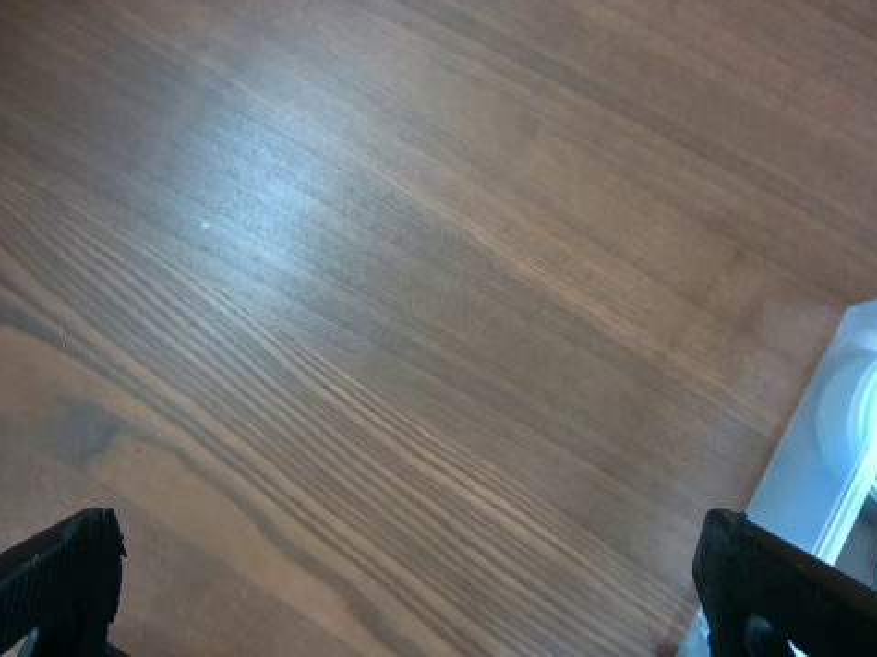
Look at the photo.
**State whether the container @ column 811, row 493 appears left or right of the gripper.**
right

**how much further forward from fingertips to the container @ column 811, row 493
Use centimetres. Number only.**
19.6

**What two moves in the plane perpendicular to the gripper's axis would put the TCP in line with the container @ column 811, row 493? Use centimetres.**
right by 23.1, down by 16.7

